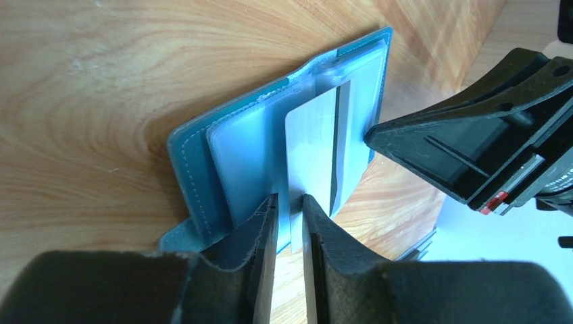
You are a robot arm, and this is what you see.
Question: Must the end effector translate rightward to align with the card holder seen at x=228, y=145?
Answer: No

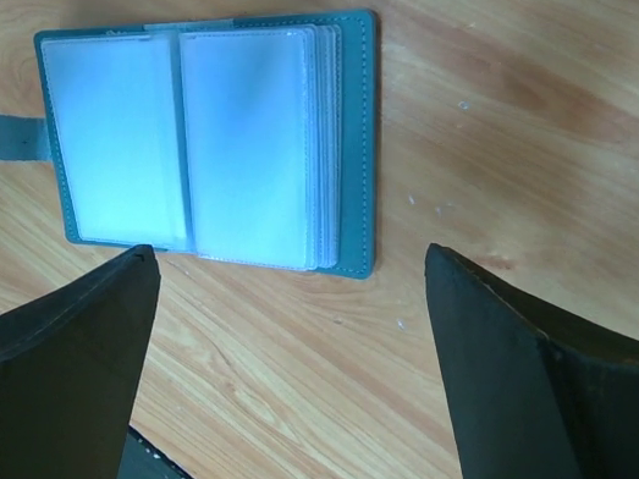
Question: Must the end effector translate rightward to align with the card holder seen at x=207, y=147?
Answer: No

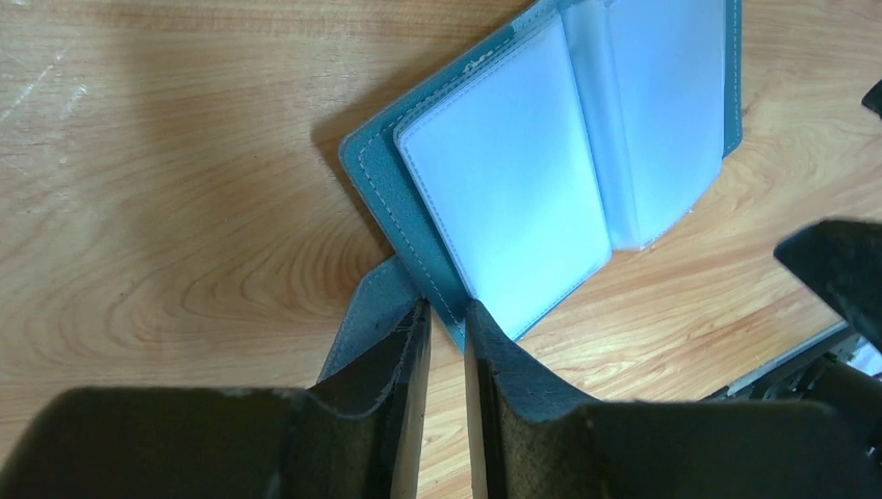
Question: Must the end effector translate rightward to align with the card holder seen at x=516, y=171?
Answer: Yes

